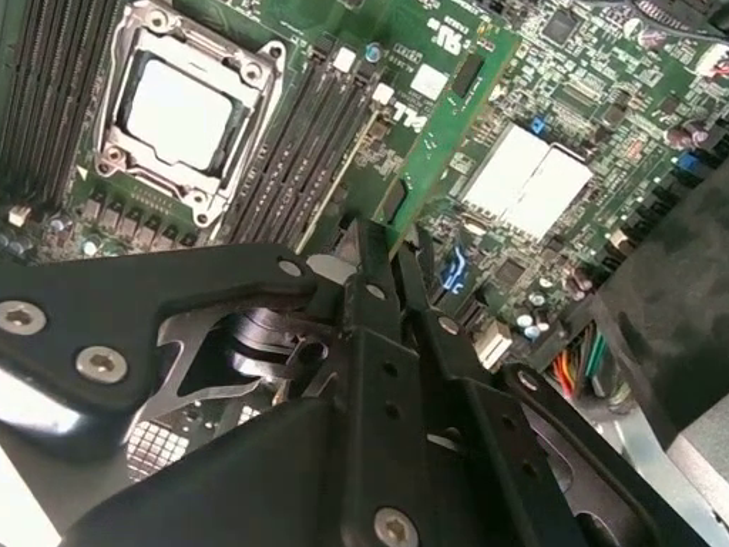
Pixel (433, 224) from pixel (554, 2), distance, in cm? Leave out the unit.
11.1
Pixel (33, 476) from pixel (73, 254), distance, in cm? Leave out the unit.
27.8
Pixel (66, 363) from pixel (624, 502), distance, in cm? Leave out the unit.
9.3
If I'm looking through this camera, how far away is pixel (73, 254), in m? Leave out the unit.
0.312
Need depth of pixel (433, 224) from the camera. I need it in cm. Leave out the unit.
29.0
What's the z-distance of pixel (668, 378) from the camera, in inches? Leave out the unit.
8.3
